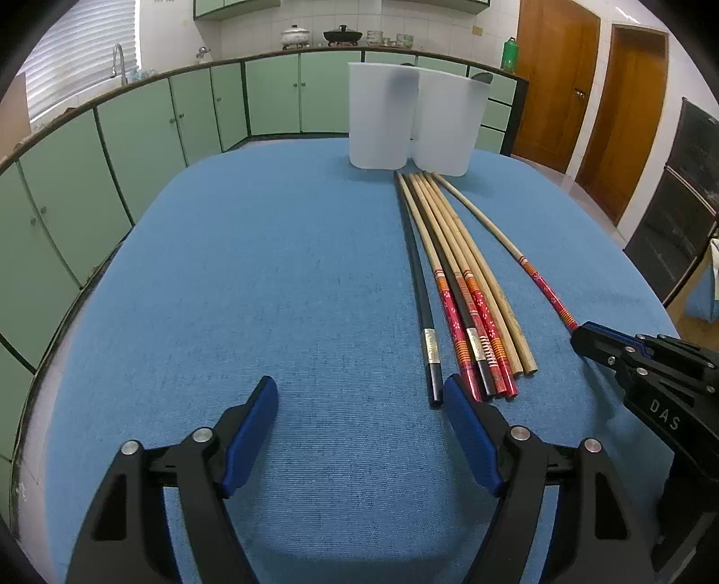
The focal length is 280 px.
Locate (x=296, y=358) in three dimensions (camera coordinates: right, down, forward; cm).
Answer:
(-3.1, 2.7, 13.4)

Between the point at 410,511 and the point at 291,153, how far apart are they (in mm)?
374

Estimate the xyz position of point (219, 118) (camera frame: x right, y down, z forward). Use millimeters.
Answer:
(-968, -1288, 1402)

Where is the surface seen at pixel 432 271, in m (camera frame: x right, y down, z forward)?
(0.049, -0.022, 0.178)

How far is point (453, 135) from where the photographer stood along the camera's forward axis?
0.242 metres

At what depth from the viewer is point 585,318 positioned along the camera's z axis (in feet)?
0.517

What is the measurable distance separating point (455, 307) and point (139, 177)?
1526 millimetres

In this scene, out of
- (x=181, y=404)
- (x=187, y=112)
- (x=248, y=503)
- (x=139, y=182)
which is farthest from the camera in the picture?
(x=187, y=112)

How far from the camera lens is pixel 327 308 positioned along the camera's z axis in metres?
0.154

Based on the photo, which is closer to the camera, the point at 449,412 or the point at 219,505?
the point at 219,505

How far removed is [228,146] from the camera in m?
1.635

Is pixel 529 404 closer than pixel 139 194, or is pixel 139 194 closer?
pixel 529 404

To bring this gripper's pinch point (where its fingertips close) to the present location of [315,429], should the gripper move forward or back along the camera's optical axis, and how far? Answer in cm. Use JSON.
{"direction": "back", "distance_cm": 1.9}

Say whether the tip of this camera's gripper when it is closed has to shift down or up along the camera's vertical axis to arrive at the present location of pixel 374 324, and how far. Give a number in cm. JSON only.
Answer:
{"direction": "up", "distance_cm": 2.4}

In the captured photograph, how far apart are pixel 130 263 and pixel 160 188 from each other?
4.623ft

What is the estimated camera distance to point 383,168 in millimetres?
279

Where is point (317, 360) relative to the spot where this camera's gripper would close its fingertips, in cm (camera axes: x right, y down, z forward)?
(-2.0, -0.7, 0.3)

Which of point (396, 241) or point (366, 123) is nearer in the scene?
point (396, 241)

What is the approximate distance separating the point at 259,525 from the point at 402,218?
223mm

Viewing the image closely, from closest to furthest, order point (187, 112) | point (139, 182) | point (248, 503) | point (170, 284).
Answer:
1. point (248, 503)
2. point (170, 284)
3. point (139, 182)
4. point (187, 112)

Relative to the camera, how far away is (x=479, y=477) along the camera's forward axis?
6.7cm

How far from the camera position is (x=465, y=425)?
8.7 centimetres

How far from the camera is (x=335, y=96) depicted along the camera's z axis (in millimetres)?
1602

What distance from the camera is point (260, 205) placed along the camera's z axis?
0.736ft

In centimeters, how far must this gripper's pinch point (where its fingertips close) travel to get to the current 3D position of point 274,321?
5.5

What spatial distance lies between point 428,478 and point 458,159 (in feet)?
0.997

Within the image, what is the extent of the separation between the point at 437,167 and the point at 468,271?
171 mm
